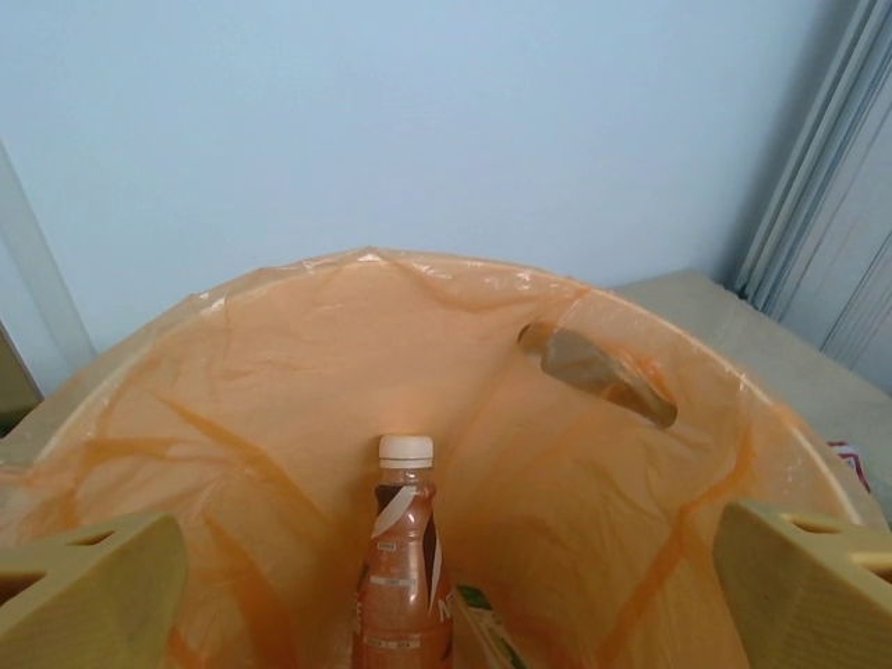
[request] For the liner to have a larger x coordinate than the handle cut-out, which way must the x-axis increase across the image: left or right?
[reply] Left
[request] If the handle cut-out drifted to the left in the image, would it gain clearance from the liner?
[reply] No
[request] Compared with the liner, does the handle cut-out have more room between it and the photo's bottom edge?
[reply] Yes
